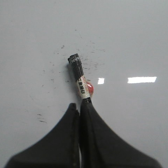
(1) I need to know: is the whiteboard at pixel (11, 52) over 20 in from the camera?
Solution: no
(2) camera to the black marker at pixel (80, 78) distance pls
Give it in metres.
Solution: 0.279 m
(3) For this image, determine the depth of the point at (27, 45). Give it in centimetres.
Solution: 32.7 cm
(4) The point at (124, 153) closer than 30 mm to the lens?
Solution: no
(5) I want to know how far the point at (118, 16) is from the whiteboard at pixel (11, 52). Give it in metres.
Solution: 0.216 m
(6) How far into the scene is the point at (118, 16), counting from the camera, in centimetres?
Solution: 32.7 cm
